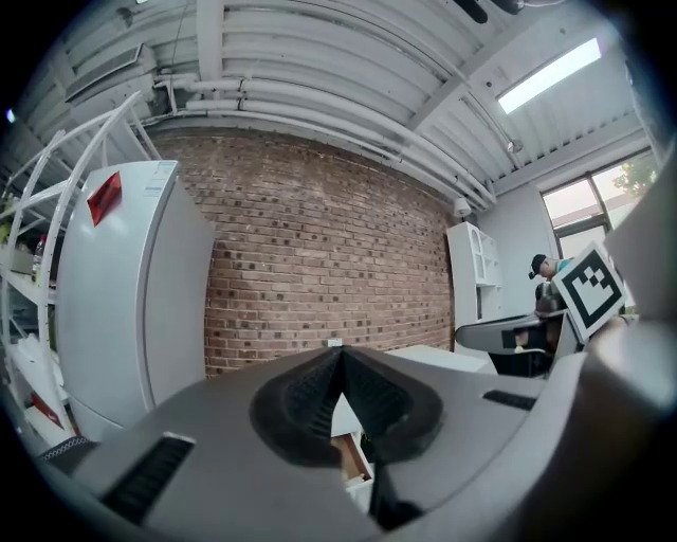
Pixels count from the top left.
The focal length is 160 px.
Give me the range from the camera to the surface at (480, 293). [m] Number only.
1.74
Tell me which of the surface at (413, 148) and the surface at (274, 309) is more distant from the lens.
surface at (413, 148)
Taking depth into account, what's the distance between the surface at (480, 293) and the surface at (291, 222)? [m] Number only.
2.44
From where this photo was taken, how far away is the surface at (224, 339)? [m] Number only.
0.76
